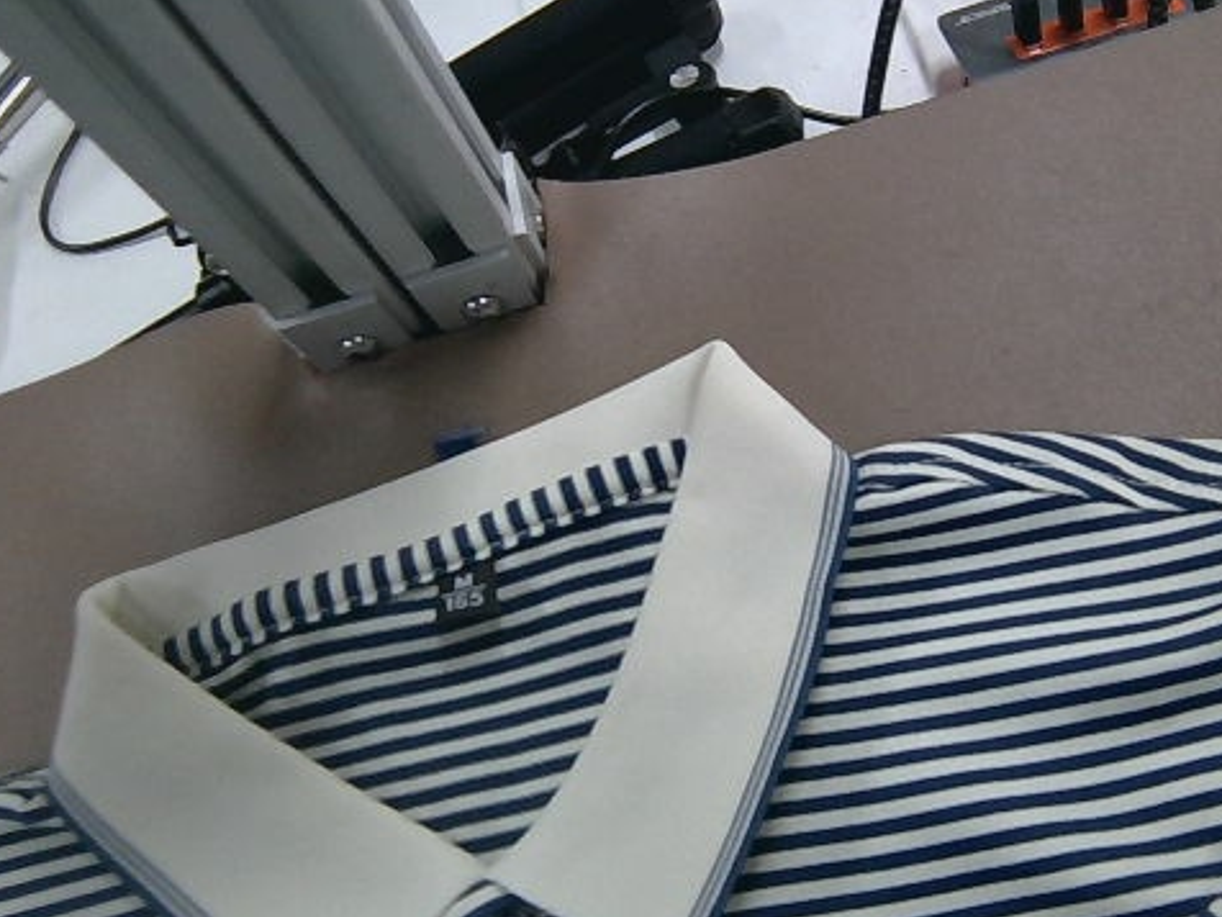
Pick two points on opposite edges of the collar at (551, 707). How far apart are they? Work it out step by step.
True span ≈ 15.6 cm
Endpoints: (128, 873), (824, 601)
Apparent span = sqrt((824 - 128)^2 + (873 - 601)^2) = 747 px
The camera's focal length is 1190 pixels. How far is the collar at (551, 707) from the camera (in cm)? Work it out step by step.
Distance from the camera = focal length * true span / apparent span = 1190 * 15.6 / 747 = 24.9 cm
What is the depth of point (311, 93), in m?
0.229
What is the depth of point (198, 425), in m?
0.304
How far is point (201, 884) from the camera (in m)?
0.244
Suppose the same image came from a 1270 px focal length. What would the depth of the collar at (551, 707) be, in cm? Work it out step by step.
Distance from the camera = focal length * true span / apparent span = 1270 * 15.6 / 747 = 26.5 cm
